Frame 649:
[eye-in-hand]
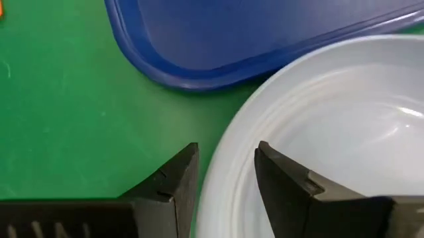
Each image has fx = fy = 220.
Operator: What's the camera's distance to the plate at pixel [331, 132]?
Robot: about 15.6 cm
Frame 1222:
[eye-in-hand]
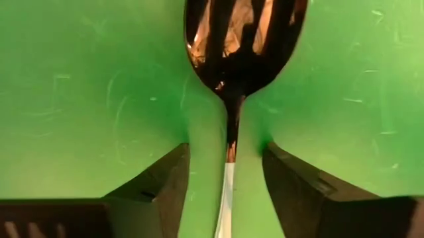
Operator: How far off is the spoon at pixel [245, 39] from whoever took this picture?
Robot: about 8.4 cm
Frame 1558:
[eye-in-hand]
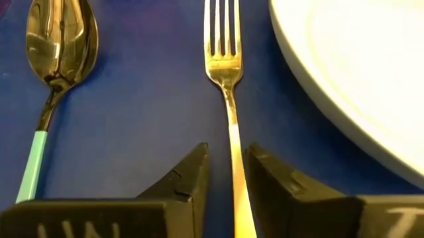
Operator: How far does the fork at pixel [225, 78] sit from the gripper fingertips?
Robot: about 5.0 cm
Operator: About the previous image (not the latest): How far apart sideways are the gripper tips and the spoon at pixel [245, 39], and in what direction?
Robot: right by 0.3 cm
